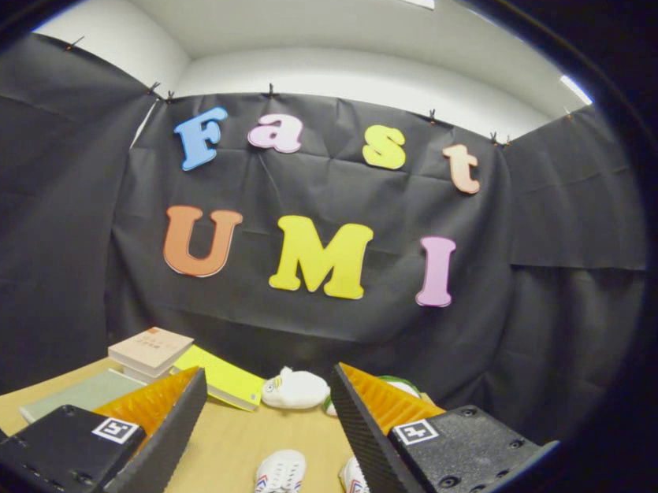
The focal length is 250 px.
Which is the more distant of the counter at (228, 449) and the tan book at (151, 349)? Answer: The tan book
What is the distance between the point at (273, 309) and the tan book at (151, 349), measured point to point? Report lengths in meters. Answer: 0.467 meters
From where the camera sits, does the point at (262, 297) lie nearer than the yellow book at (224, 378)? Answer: No
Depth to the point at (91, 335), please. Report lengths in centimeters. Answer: 67.3 centimeters
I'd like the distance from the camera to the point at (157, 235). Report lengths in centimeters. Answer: 90.9 centimeters
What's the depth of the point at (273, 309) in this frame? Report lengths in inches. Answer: 35.0 inches
